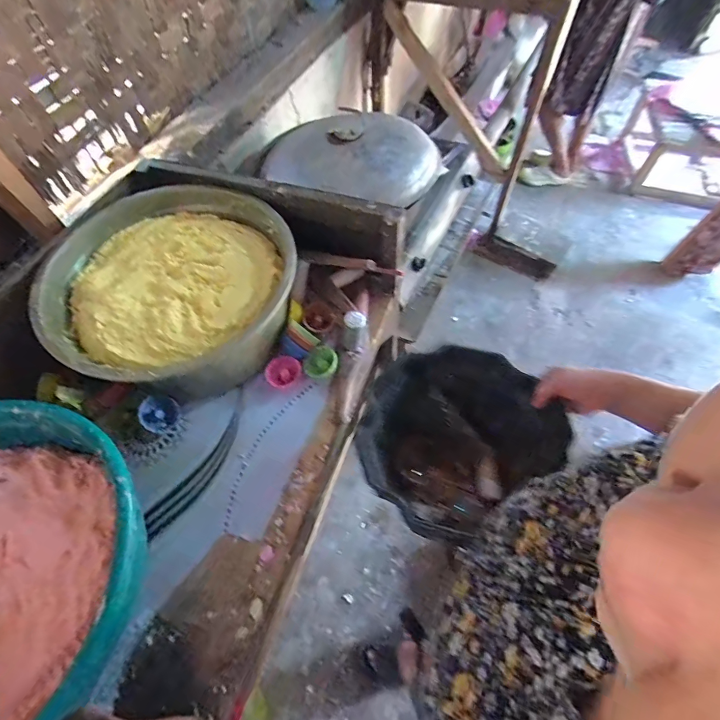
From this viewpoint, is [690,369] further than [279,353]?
Yes

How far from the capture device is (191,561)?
0.588m

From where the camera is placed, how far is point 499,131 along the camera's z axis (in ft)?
6.358

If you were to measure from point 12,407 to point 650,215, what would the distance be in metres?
2.403

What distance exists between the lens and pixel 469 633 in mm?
294

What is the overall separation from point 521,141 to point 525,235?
0.593 meters

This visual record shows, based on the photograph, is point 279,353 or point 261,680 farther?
point 261,680

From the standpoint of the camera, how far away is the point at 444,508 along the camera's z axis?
635mm

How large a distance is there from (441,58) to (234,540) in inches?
96.07

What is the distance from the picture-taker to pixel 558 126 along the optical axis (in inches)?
73.40

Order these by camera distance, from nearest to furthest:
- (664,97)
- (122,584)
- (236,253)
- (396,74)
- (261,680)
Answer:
(122,584), (236,253), (261,680), (396,74), (664,97)

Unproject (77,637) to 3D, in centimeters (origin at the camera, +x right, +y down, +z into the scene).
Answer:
(-33.2, 32.6, 46.0)

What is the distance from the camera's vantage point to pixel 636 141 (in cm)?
212.3

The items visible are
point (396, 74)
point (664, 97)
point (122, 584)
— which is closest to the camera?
point (122, 584)

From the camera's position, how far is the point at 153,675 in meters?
0.508

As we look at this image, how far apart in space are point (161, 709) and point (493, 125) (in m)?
2.339

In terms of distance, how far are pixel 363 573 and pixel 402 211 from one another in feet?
3.523

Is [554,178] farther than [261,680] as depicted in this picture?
Yes

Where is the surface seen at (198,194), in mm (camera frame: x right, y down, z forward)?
(-315, -323, 767)

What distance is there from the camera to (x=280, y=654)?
1.118 m

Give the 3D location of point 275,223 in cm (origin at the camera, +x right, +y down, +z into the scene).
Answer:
(-15.3, -24.9, 71.4)

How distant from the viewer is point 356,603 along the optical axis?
1.181m

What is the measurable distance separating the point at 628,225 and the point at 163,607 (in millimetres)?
2304
